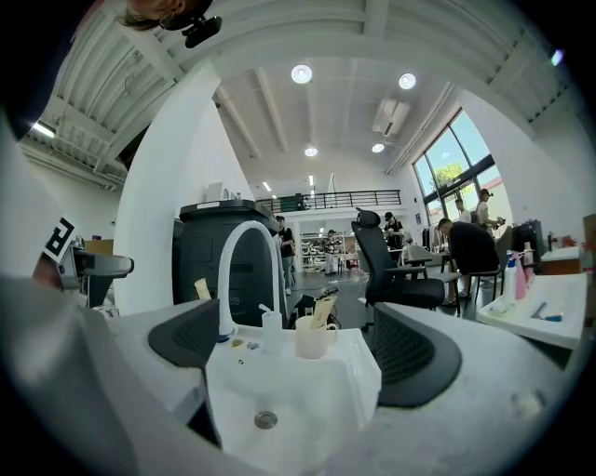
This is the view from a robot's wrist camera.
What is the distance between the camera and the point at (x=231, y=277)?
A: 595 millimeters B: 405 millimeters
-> A: 595 millimeters
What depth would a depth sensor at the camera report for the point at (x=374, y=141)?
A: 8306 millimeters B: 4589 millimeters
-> B: 4589 millimeters
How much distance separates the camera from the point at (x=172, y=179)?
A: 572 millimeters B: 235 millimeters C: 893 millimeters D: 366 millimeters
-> A: 572 millimeters
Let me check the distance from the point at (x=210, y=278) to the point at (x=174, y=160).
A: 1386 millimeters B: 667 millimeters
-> B: 667 millimeters
